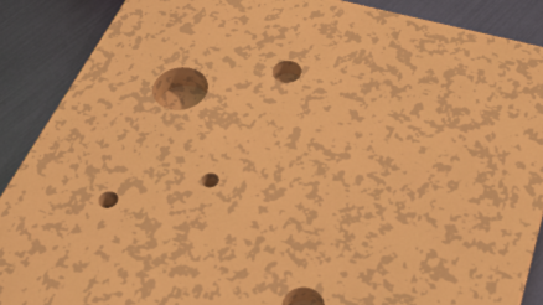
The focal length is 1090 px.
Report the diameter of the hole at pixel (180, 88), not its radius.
14 millimetres

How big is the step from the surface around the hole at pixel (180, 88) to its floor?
7 millimetres

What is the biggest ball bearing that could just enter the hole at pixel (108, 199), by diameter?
5 millimetres

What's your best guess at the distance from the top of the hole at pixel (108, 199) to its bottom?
6 millimetres

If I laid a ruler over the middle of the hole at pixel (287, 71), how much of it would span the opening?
7 millimetres

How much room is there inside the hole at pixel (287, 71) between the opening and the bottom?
5 millimetres

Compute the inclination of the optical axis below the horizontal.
54 deg

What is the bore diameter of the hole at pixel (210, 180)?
4 millimetres

